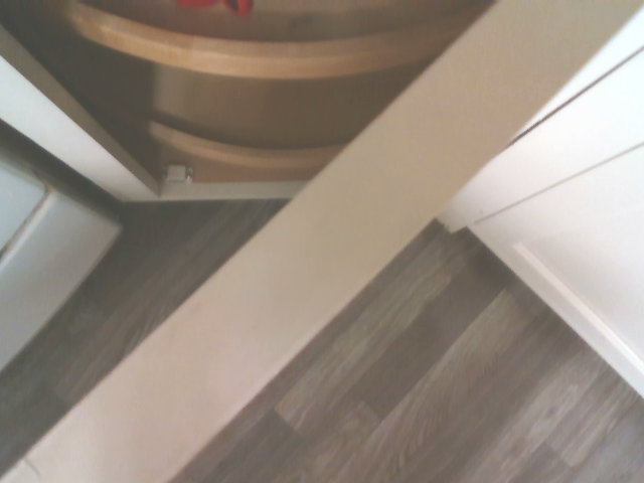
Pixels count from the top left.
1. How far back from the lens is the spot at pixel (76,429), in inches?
4.2 in
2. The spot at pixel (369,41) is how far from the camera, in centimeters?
45.5 cm
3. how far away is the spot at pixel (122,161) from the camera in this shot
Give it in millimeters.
616 mm
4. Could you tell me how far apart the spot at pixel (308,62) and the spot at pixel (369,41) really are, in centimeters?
4.8 cm
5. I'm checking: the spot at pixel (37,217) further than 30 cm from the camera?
yes
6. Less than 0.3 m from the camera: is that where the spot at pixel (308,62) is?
no
